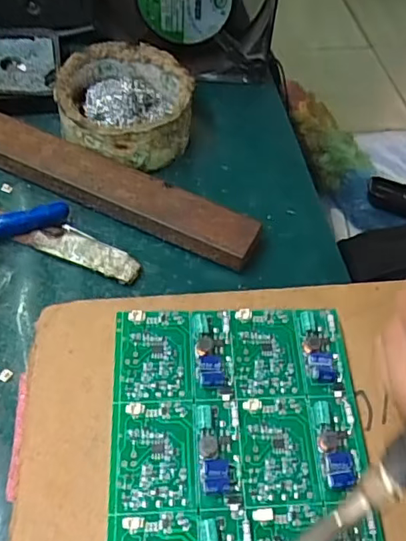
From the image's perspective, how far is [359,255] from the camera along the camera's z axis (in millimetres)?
690

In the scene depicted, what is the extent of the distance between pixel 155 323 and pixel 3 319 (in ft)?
0.286

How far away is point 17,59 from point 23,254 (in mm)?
167

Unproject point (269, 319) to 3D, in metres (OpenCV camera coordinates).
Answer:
(0.033, 0.024, 0.256)

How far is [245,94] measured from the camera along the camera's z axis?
408mm

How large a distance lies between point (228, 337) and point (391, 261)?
0.478m

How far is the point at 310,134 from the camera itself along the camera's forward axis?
900 mm

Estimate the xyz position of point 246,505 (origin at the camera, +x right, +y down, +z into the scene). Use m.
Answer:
(0.017, 0.094, 0.206)

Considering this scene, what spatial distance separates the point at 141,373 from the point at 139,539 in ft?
0.223

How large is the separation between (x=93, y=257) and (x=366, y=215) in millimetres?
612

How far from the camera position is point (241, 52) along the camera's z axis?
1.293ft

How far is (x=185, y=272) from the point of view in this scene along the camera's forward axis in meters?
0.306

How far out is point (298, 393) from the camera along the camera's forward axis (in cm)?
23.4

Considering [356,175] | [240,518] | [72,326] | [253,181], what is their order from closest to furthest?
1. [240,518]
2. [72,326]
3. [253,181]
4. [356,175]

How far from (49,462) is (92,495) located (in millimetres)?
23

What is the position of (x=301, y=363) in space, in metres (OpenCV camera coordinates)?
(0.046, 0.044, 0.242)

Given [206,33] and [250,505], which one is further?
[206,33]

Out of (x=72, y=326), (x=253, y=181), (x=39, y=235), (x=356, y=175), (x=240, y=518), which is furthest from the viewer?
(x=356, y=175)

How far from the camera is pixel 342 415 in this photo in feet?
0.753

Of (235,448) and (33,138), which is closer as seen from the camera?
(235,448)

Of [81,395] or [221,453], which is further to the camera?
[81,395]

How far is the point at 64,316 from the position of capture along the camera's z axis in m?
0.261

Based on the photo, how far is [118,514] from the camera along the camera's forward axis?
0.663ft
